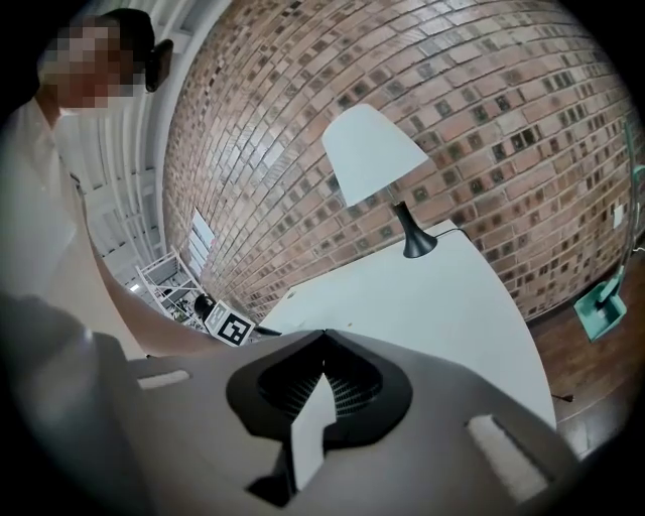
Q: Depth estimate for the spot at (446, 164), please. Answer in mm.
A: The camera is 324 millimetres from the spot at (446, 164).
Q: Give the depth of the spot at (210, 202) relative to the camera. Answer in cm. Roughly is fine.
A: Close to 83 centimetres.
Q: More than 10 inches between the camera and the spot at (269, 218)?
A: yes
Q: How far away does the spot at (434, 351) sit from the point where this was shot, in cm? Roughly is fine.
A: The depth is 15 centimetres.
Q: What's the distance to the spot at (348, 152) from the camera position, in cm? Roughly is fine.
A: I'd estimate 27 centimetres.
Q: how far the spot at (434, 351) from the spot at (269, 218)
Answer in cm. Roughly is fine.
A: Straight line: 74 centimetres.
